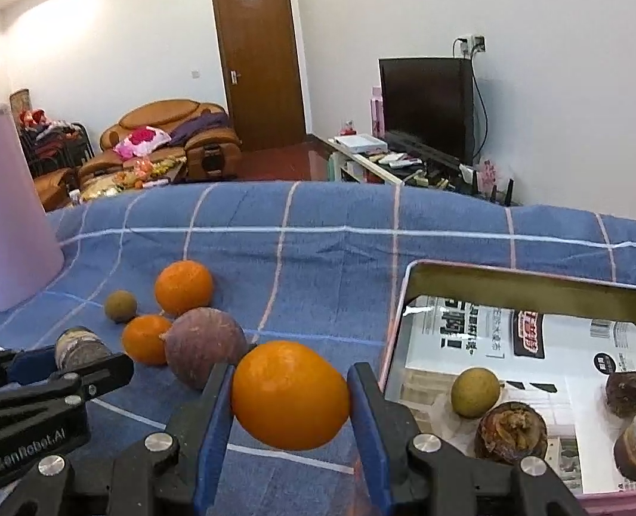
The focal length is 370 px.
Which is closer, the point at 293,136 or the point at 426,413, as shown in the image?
the point at 426,413

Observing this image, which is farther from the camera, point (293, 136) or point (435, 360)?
point (293, 136)

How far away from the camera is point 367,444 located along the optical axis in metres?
0.08

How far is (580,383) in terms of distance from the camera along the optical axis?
0.17 m

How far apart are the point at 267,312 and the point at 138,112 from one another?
395.0cm

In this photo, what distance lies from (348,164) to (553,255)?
6.656 feet

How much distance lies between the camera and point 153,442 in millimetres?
68

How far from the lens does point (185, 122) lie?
3.29m

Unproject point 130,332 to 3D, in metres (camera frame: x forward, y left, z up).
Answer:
(0.216, 0.123, -0.049)

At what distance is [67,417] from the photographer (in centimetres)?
9.8

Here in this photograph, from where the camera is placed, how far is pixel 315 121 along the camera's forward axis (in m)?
4.06

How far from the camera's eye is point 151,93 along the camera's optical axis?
3.55 meters

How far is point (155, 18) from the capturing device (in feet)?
10.44

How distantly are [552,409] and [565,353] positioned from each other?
5.1cm

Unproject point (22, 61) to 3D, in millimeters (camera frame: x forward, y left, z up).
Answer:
(2784, 3399, 2432)

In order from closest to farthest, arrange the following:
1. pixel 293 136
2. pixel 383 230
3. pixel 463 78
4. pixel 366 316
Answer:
pixel 366 316 → pixel 383 230 → pixel 463 78 → pixel 293 136

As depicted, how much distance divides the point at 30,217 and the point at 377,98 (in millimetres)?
2187

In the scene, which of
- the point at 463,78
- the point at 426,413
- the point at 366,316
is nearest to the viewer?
the point at 426,413

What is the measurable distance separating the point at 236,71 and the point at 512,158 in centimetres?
349.2

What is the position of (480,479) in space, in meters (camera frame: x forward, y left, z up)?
(0.065, -0.038, -0.049)

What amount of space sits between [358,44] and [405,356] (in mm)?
2795

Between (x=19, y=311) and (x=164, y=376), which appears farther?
(x=19, y=311)

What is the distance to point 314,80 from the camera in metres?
3.75
